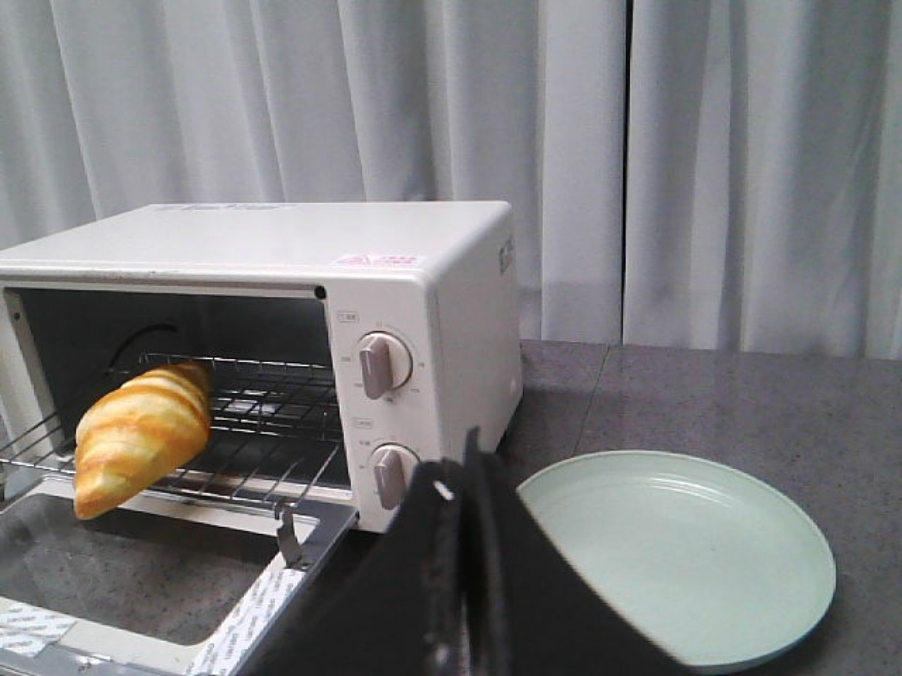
the bread at pixel column 143, row 430 maximum length ... 9.9 cm
the bread at pixel column 143, row 430 width (real) ... 6.5 cm
